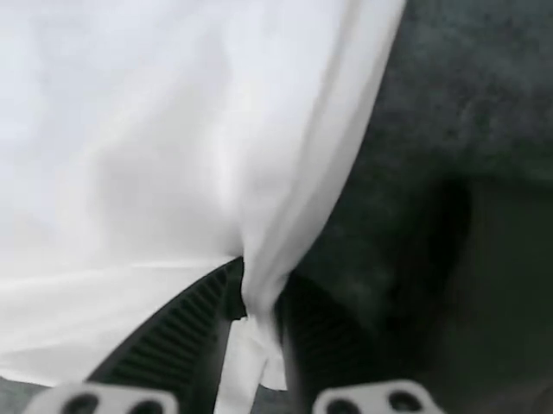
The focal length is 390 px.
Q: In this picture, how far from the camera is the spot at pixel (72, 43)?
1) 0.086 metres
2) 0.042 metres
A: 1
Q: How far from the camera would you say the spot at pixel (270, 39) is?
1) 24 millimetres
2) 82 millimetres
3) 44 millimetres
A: 2
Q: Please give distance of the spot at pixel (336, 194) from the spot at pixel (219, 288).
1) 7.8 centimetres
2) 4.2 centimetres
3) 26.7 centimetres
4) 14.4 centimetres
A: 2
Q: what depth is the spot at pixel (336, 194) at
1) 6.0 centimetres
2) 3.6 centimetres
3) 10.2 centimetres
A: 3
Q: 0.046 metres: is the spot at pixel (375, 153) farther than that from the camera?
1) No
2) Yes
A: 2
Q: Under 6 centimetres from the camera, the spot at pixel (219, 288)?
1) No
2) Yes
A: 1
